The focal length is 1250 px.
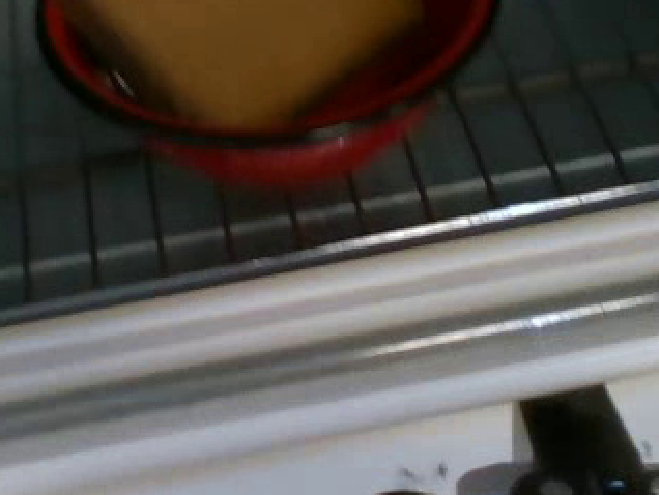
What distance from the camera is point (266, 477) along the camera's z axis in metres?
0.39

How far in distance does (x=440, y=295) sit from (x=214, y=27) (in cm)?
12.7

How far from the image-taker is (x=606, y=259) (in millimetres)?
368

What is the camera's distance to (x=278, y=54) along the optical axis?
1.398 feet

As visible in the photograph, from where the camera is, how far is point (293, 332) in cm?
36.1

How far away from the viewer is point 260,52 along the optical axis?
16.71 inches

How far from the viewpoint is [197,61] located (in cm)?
41.8

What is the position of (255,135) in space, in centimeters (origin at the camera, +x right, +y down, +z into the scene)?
(-2.3, -3.6, 39.8)

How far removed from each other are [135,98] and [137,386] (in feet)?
0.37

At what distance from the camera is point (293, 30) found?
430mm

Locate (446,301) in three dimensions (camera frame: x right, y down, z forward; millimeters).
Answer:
(34, 16, 366)

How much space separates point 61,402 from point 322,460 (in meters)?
0.08

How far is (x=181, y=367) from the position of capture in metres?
0.36

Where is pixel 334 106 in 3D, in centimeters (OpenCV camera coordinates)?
(0.2, -4.9, 43.3)

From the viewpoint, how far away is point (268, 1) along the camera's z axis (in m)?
0.43
